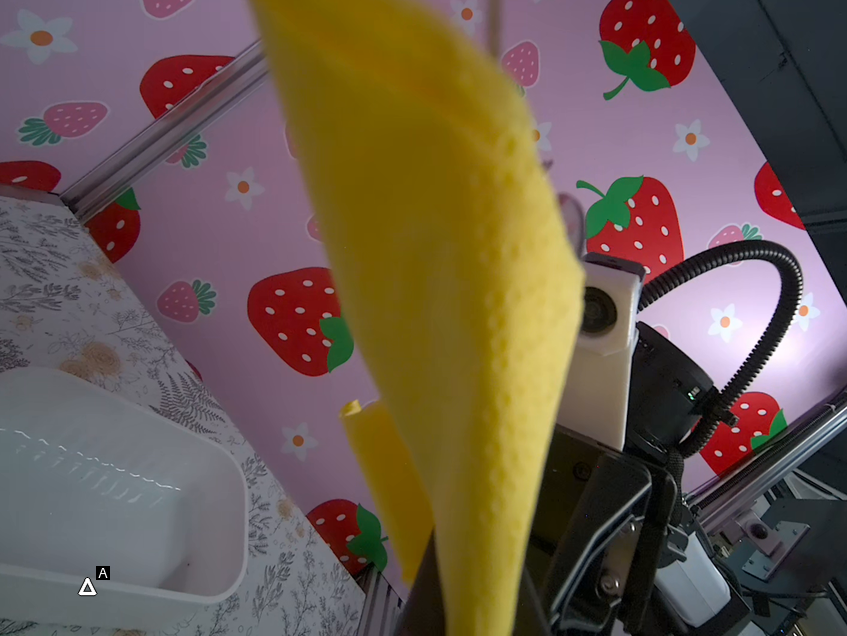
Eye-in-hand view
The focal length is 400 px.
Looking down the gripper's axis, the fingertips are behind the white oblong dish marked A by 0.108 m.
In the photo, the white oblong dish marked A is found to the left of the gripper.
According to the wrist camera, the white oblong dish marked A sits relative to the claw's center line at 0.210 m down.
